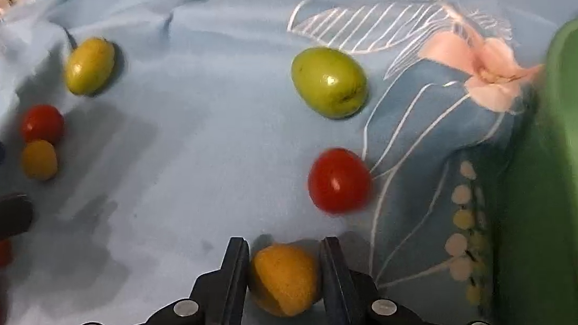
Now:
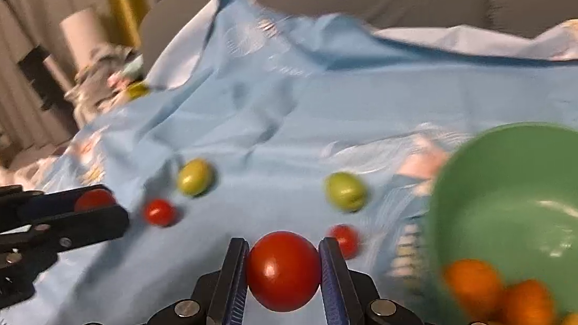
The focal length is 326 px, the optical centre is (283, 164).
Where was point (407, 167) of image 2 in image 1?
[435, 50]
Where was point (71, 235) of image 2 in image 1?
moved
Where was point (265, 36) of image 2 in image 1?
out of view
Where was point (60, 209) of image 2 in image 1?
moved
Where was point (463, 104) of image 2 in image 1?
out of view
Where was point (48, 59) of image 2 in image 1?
out of view
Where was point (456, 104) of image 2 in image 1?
out of view
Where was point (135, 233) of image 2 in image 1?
[10, 163]
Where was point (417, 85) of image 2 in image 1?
out of view
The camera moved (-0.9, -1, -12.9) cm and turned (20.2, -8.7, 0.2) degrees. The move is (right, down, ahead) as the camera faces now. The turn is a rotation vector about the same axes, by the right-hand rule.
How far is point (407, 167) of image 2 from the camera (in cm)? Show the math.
Match in image 1: (435, 50)
Lens distortion: too large to triangulate
Depth by eye ≈ 27.9 cm
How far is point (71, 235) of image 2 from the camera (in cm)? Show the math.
Match in image 1: it moved, so can't triangulate
Depth by eye ≈ 12.1 cm
